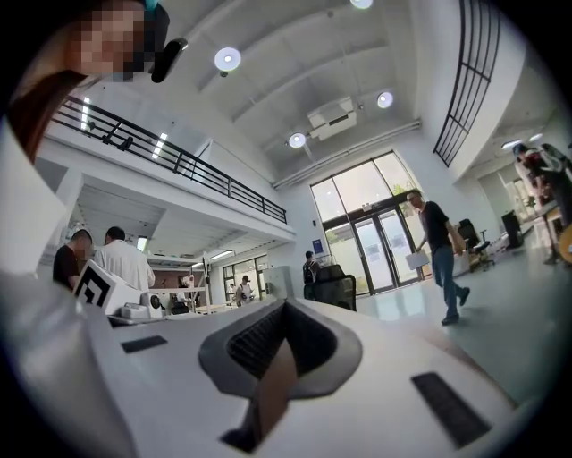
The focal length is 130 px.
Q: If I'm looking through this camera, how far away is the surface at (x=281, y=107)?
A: approx. 3.40 metres
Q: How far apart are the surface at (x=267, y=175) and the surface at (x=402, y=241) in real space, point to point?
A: approx. 5.02 metres
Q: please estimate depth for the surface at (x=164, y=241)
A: approx. 3.03 metres
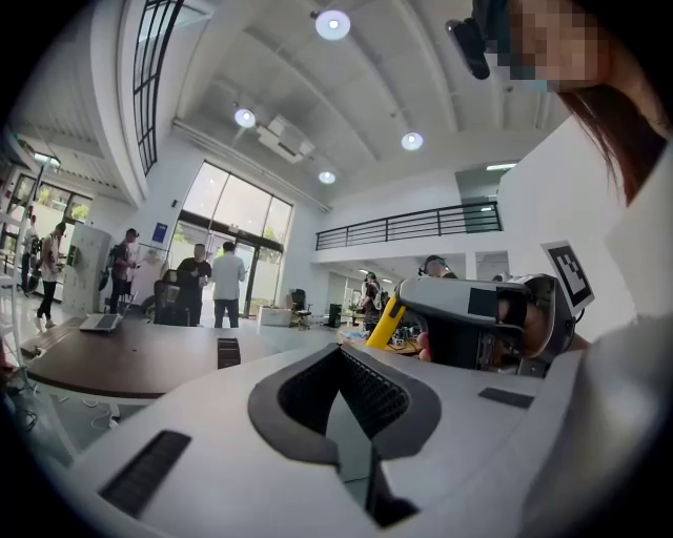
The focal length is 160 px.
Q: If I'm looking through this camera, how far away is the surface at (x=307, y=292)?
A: approx. 5.99 metres
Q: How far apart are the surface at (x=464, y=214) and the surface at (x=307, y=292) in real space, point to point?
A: approx. 5.64 metres
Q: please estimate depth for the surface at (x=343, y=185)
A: approx. 6.05 metres
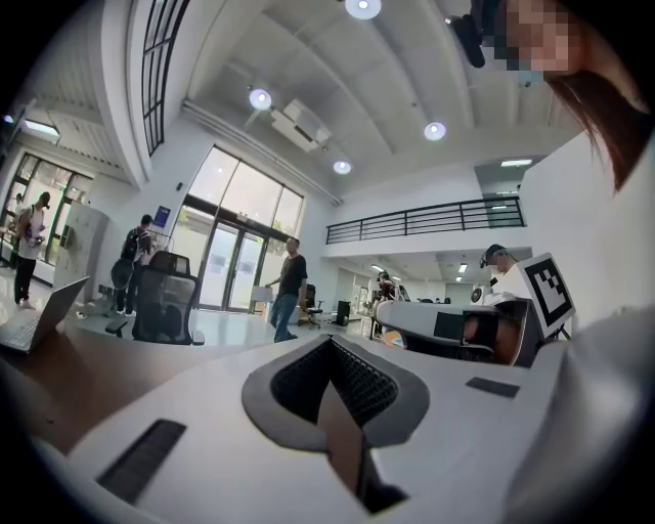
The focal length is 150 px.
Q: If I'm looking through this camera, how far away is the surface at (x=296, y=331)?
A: approx. 3.50 metres
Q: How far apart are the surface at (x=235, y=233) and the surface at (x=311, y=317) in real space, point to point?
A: approx. 3.29 metres
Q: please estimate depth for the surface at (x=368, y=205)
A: approx. 5.02 metres
